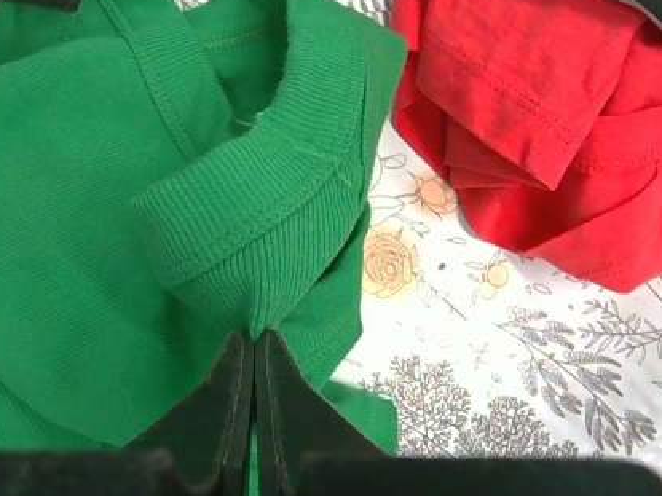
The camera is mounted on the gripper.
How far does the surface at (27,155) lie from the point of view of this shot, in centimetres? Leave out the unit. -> 19
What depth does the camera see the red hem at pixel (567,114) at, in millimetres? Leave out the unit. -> 220
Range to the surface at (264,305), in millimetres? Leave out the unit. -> 144
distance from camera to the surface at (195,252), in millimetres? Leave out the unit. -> 144
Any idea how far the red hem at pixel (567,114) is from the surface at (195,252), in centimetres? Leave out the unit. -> 14
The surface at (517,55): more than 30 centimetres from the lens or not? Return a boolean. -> False
